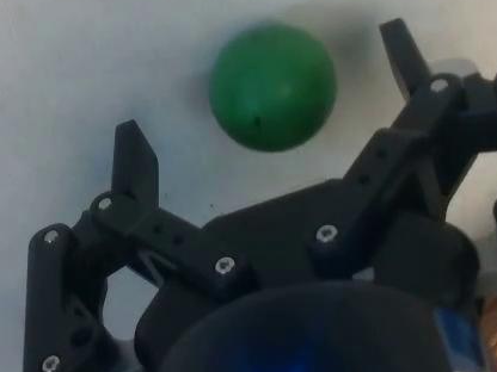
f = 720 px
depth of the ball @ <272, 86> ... 23.0 cm.
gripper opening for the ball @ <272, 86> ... 4.3 cm.
